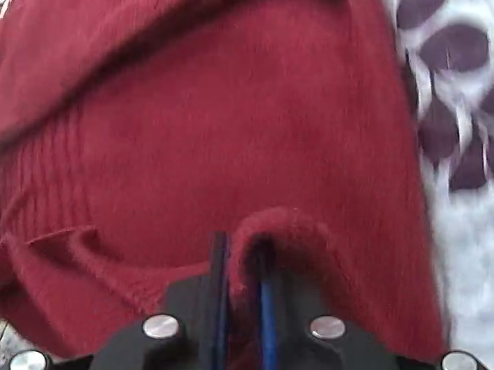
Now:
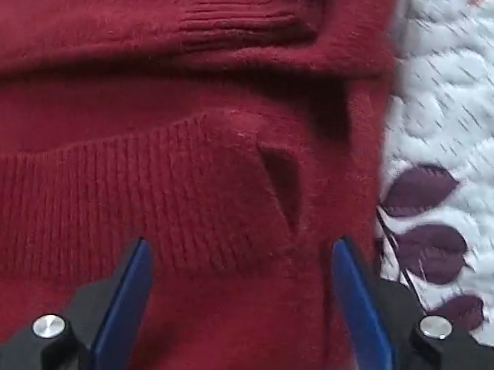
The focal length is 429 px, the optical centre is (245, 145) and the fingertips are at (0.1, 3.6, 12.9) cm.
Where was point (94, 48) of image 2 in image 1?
[138, 23]
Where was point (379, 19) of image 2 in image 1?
out of view
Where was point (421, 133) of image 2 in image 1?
out of view
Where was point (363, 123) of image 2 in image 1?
out of view
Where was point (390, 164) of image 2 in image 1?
out of view
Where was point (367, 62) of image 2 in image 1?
out of view
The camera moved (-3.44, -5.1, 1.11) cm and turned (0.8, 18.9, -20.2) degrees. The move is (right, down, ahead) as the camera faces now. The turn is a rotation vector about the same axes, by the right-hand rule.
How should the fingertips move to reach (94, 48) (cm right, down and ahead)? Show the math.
Same point in image 1: (138, 23)
Lens distortion: noticeable, but triangulation still works here
Without the rotation = (138, 23) rotated by (-0.8, -18.9, 20.2) degrees = (30, -46)
Shift in y = -46 - 48 = -94 px
Pixels from centre = -46 - 145 = -191 px
Depth = (focal length · move down - pixels from centre · move ahead) / shift = (429 · (-5.1) - (-191) · 1.11) / (-94) = (-2187.9 - (-212.01)) / (-94) = -1975.89 / (-94) = 21.0 cm
Right of the camera ≈ -7.9 cm
Down from the camera ≈ -5.1 cm
From the fingertips = (right, down, depth) - fingertips = (-7.9, -5.1, 21.0) - (0.1, 3.6, 12.9) = (-8.0, -8.7, 8.1) cm
Between the fingers? no
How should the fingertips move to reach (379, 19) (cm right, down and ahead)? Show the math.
Same point in image 1: out of view, so can't triangulate
Depth ≈ 16.1 cm
Right of the camera ≈ 5.4 cm
Down from the camera ≈ -5.1 cm
From the fingertips = (right, down, depth) - fingertips = (5.4, -5.1, 16.1) - (0.1, 3.6, 12.9) = (5.3, -8.7, 3.2) cm
Between the fingers? no
